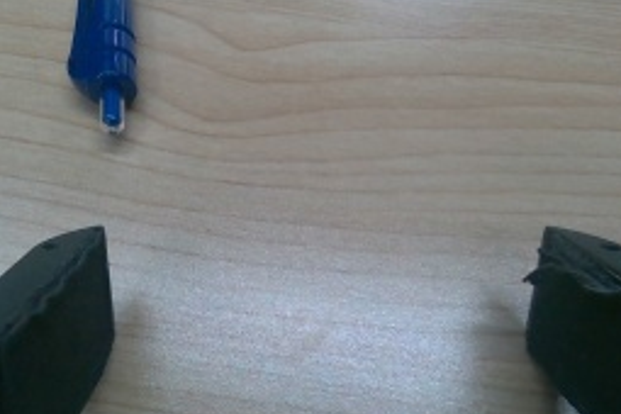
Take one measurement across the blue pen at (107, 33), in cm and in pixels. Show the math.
Real size ≈ 1.5 cm
Edge pixels: (75, 35), (136, 32)
Size in the image = √((136 - 75)² + (35 - 32)²) = 61 px
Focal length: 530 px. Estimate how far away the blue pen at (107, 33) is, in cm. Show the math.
Distance = focal length × real size / size in the image = 530 × 1.5 / 61 = 13.0 cm
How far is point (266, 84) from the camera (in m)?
0.134
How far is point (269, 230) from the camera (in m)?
0.116
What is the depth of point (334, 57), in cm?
13.9
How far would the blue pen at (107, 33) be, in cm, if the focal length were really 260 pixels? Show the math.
Distance = focal length × real size / size in the image = 260 × 1.5 / 61 = 6.4 cm
